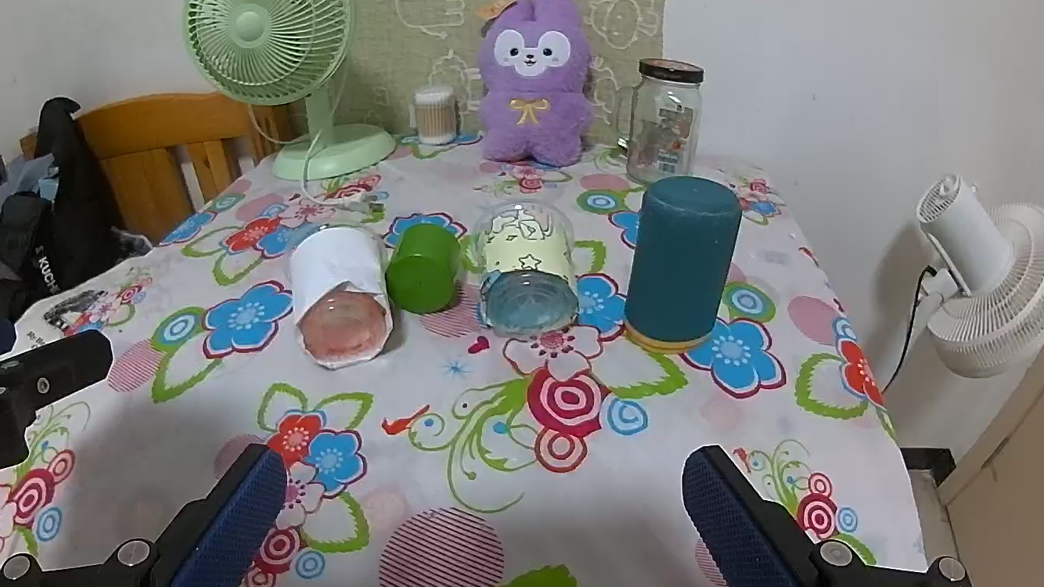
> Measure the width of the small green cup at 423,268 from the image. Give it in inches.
2.0 in
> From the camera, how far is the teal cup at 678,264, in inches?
10.5 in
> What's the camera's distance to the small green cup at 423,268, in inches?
12.8 in
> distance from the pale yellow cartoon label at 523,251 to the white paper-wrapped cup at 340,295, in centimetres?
11.6 cm
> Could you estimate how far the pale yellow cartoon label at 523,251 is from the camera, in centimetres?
29.8 cm
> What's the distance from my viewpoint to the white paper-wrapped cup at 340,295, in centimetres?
28.0 cm
